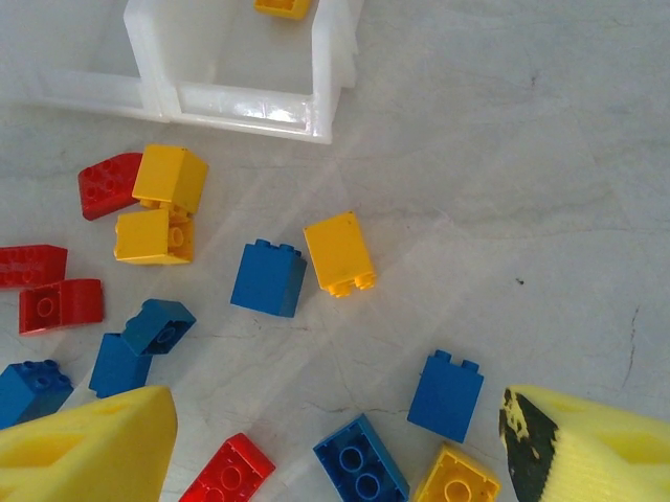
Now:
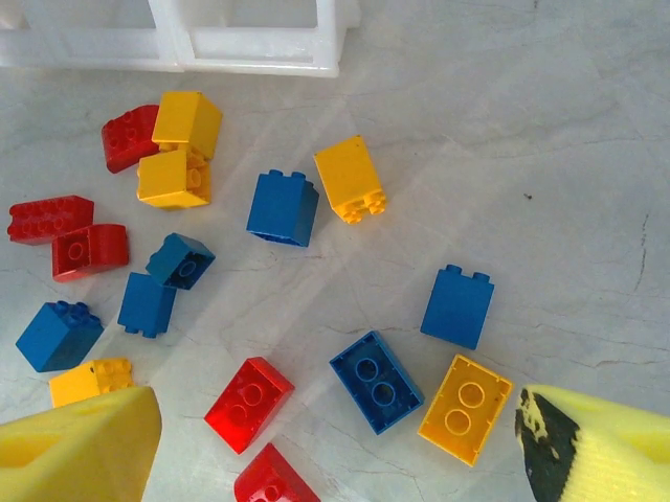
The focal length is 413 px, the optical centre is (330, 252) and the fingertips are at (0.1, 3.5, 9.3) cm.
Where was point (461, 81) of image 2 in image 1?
[456, 154]
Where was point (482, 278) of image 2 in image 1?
[471, 367]
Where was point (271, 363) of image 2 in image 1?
[251, 439]
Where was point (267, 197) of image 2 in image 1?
[253, 270]
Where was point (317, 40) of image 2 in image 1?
[311, 109]
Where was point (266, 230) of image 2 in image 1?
[251, 305]
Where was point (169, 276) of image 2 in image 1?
[146, 346]
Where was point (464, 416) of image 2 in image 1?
out of view
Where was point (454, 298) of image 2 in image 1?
[443, 387]
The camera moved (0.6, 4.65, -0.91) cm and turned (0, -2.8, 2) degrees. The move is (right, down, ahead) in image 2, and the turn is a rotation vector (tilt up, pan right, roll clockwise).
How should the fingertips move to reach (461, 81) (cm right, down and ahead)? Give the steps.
In image 1: (456, 154)
Lens distortion: small
With the camera's turn undone = (456, 154) rotated by (0, 2.8, -2) degrees = (475, 148)
Shift in y = 148 - 81 = 67 px
Pixels from centre = 148 - 252 = -104 px
Depth = (focal length * move down - pixels from centre * move ahead) / shift = (413 * 4.65 - (-104) * (-0.91)) / 67 = (1920.45 - 94.64) / 67 = 1825.81 / 67 = 27.3 cm
Right of the camera: about 8.7 cm
Down from the camera: about -11.5 cm
From the fingertips = (right, down, depth) - fingertips = (8.7, -11.5, 27.3) - (0.1, 3.5, 9.3) = (8.6, -15.0, 18.0) cm
Would the fingertips close on that exact spot? no
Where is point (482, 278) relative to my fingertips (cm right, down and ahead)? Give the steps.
In image 1: (471, 367)
Lens distortion: small
With the camera's turn undone = (471, 367) rotated by (0, 2.8, -2) degrees = (498, 364)
Shift in y = 364 - 278 = 86 px
Pixels from centre = 364 - 252 = 112 px
Depth = (focal length * move down - pixels from centre * move ahead) / shift = (413 * 4.65 - 112 * (-0.91)) / 86 = (1920.45 - (-101.92)) / 86 = 2022.37 / 86 = 23.5 cm
Right of the camera = (x - centre x) * depth / focal length = (482 - 330) * 23.5 / 413 = 8.6 cm
Down from the camera = (y - centre y) * depth / focal length = (278 - 252) * 23.5 / 413 = 1.5 cm
From the fingertips = (right, down, depth) - fingertips = (8.6, 1.5, 23.5) - (0.1, 3.5, 9.3) = (8.5, -2.0, 14.2) cm
Would the fingertips close on that exact spot? no
